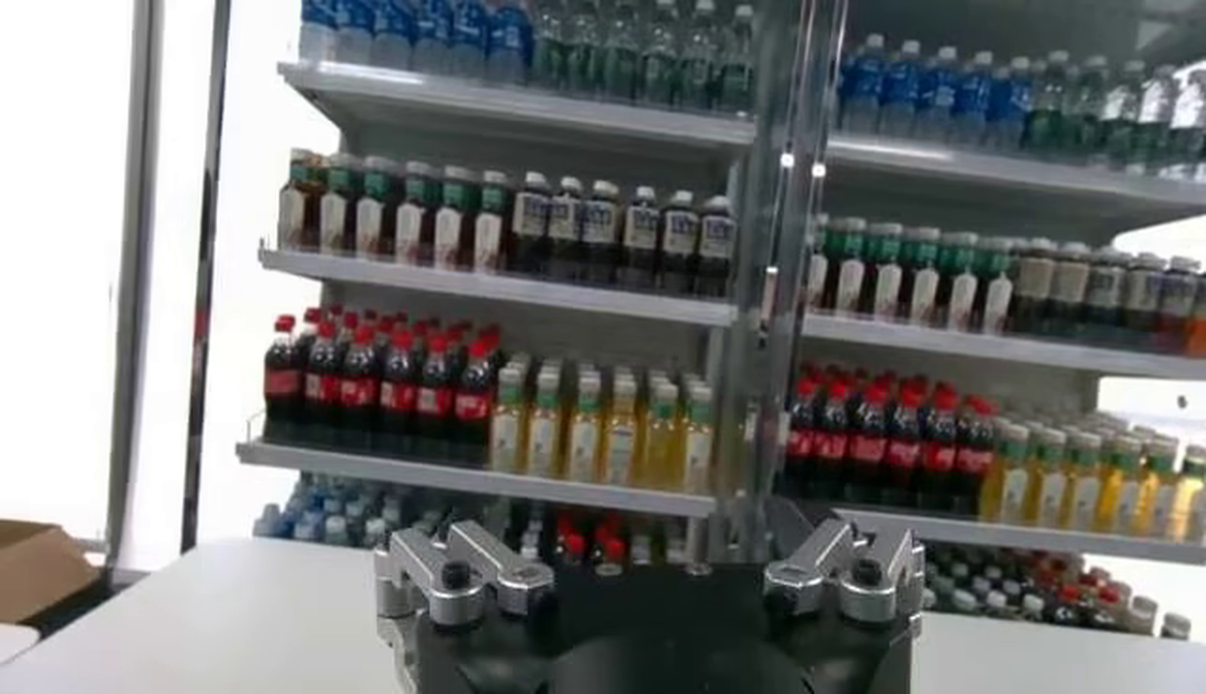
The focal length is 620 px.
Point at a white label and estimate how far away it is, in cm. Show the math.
Pixel: (407, 227)
Edges: (405, 263), (410, 204)
Size in the image = sqrt((410 - 405)**2 + (263 - 204)**2) = 59 px
Real size ~ 10.8 cm
Distance = focal length * real size / size in the image = 620 * 10.8 / 59 = 113.5 cm
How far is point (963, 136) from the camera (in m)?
1.249
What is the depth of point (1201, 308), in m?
1.197
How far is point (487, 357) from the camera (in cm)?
118.8
